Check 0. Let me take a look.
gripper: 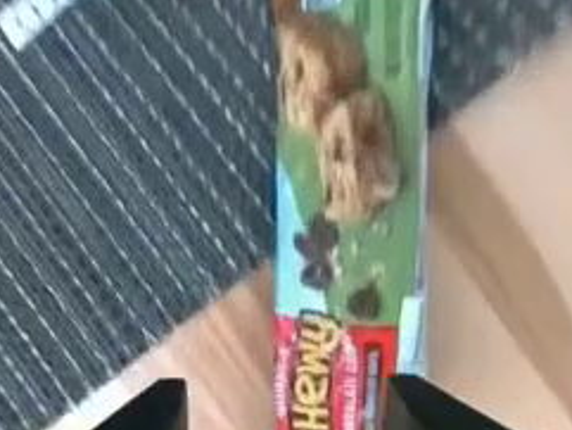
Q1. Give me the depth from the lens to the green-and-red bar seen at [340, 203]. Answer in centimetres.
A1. 17.8

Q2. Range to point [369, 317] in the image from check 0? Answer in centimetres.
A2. 17.3

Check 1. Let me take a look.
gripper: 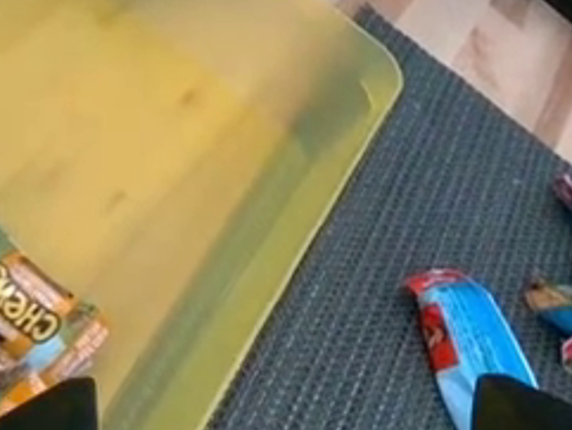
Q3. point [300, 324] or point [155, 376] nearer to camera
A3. point [155, 376]

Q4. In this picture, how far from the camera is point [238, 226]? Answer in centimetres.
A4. 35.3

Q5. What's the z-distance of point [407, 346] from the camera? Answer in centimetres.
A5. 36.8

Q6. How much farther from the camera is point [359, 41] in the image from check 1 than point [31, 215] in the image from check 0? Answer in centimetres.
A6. 15.9

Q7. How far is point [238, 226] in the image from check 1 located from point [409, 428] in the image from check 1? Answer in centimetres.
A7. 11.9

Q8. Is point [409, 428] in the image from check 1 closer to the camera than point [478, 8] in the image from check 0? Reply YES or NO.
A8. NO

